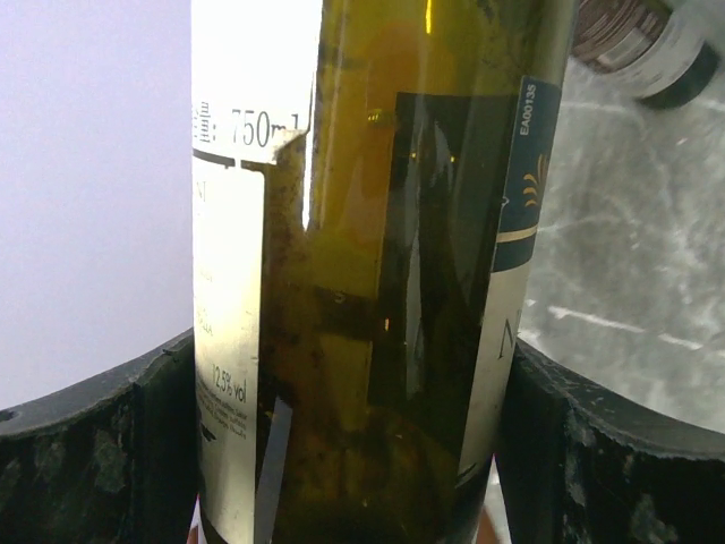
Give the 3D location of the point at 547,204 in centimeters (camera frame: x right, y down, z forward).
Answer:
(19.5, -7.1, 50.7)

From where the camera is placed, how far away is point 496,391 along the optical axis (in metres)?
0.10

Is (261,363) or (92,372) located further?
(92,372)

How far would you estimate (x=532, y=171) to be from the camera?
83mm

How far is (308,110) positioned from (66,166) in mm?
561

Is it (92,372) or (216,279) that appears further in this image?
(92,372)

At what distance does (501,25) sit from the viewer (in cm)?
7.2

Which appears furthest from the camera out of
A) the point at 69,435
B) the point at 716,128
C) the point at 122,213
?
the point at 122,213

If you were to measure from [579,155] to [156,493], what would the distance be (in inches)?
19.45

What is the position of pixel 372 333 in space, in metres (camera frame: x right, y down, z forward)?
(0.002, 0.010, 0.081)

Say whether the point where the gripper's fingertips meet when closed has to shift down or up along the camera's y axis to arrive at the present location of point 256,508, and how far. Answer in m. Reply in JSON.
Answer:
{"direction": "down", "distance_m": 0.026}

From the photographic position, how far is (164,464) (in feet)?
0.34

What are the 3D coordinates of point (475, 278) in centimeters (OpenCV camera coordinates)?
(1.9, 0.1, 8.3)

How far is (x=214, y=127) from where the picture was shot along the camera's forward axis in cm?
8.1

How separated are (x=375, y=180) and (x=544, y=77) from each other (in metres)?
0.03

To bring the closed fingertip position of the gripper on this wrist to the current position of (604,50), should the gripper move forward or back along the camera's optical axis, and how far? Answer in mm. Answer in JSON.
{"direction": "forward", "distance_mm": 203}

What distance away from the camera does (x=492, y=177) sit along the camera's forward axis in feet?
0.26

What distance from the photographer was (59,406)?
83 millimetres

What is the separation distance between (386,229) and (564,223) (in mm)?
456

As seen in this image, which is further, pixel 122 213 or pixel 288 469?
pixel 122 213

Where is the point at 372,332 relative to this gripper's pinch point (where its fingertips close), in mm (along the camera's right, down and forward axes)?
(4, -8, -68)

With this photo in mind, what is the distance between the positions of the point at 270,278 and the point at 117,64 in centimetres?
56.6

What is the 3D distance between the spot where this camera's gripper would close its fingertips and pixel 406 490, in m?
0.06

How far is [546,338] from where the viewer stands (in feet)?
1.54

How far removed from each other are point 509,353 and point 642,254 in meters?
0.37

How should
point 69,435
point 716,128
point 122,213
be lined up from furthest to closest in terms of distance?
point 122,213
point 716,128
point 69,435

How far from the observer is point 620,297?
0.41 metres
